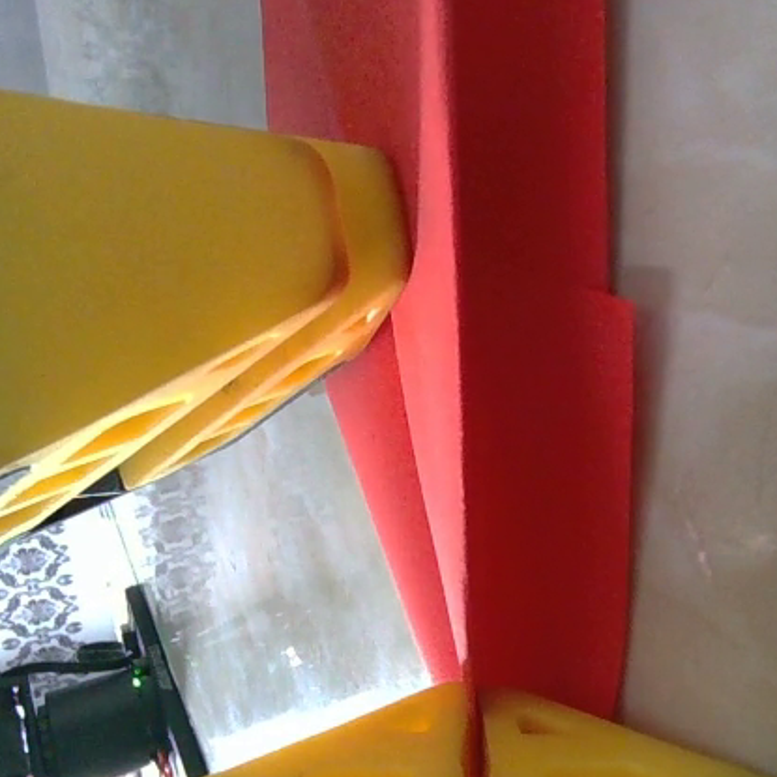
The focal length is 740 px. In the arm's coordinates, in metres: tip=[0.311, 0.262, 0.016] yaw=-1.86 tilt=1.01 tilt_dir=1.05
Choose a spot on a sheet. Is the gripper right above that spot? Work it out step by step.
Sheet: pixel (528, 360)
Where the gripper would land: (547, 700)
Offset right in the image: about 0.006 m, ignoring height (the point only appears left of the landing spot because of the viewpoint)
Offset up in the image: about 0.047 m
Image right, in the arm's axes = (cos(yaw), sin(yaw)) = (cos(-1.86), sin(-1.86)) = (-0.285, -0.958)
Image up, in the arm's axes = (-sin(yaw), cos(yaw)) = (0.958, -0.285)
Move = offset right * image right + offset up * image up = 0.006 * (-0.285, -0.958) + 0.047 * (0.958, -0.285) = (0.043, -0.019) m
Goal = tip + move = (0.311, 0.262) + (0.043, -0.019) = (0.354, 0.243) m
Distance to move = sqrt(0.043^2 + (-0.019)^2) = 0.047 m
Lined up (within 0.02 m)? 0.047 >= 0.02, so no
